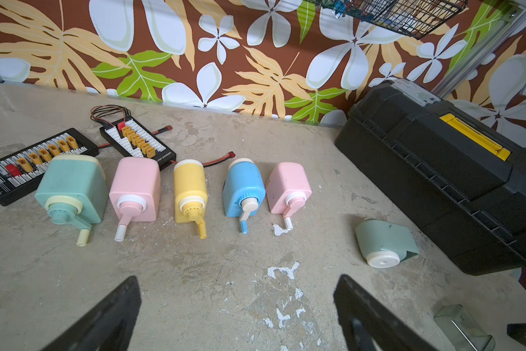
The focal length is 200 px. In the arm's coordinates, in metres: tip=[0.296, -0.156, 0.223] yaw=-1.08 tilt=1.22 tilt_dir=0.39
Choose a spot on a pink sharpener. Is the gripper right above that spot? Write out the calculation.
Pink sharpener: pixel (288, 190)
Where the gripper would land: (197, 336)
Error right in the picture ~ 0.117 m
Error up in the picture ~ 0.177 m
Picture right, in the arm's axes = (cos(yaw), sin(yaw)) = (cos(-1.08), sin(-1.08)) = (0.471, -0.882)
Picture up, in the arm's axes = (-sin(yaw), cos(yaw)) = (0.882, 0.471)
Move = error right * picture right + error up * picture up = 0.117 * (0.471, -0.882) + 0.177 * (0.882, 0.471) = (0.211, -0.020) m
New position = tip + move = (0.296, -0.156) + (0.211, -0.020) = (0.507, -0.176) m
Length of the move = sqrt(0.211**2 + (-0.020)**2) = 0.212 m
Lined up (within 0.02 m)? 0.212 >= 0.02, so no
